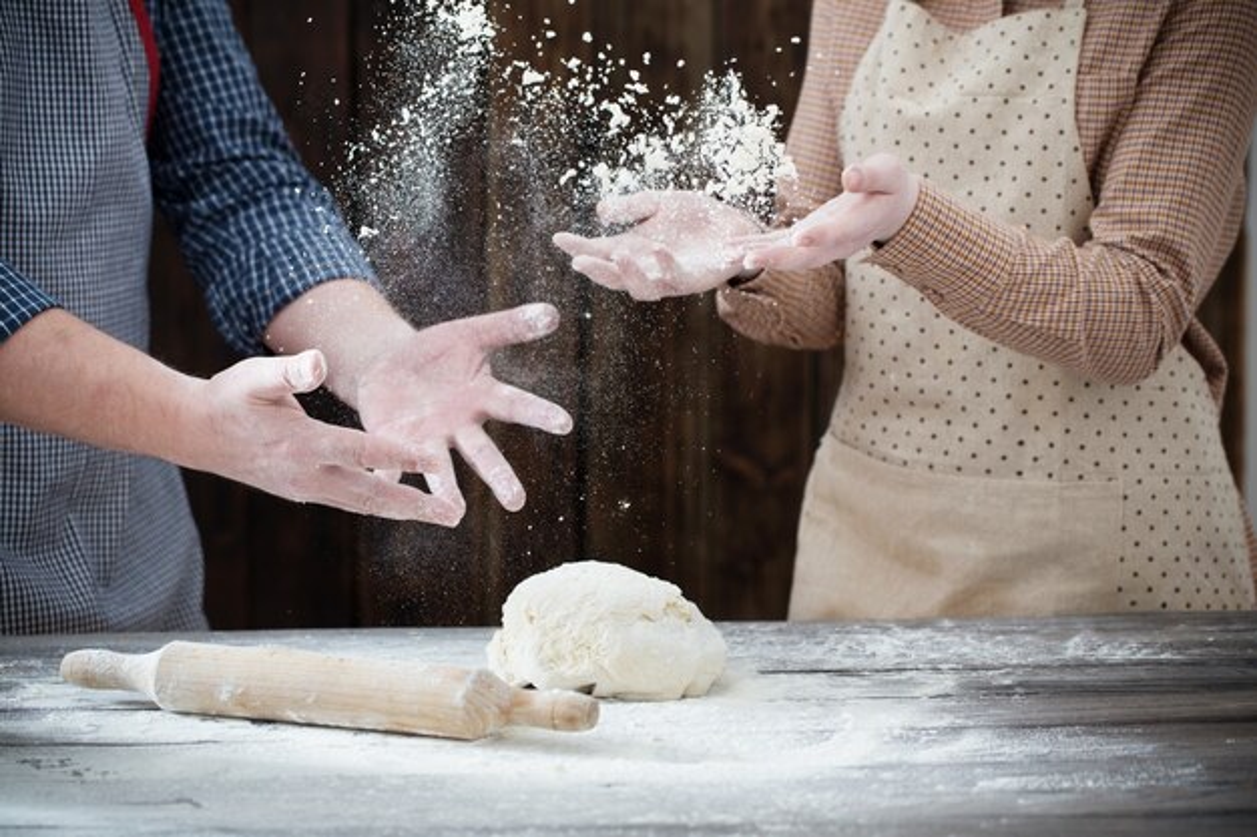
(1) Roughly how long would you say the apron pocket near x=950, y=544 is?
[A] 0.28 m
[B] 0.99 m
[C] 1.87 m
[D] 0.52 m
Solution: [A]
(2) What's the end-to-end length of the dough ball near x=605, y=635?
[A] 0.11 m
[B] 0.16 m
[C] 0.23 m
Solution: [B]
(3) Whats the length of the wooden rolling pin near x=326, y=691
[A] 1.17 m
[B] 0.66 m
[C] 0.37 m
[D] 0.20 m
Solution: [C]
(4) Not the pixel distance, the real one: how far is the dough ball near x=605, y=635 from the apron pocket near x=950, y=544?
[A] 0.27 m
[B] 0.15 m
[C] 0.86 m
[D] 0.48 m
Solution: [D]
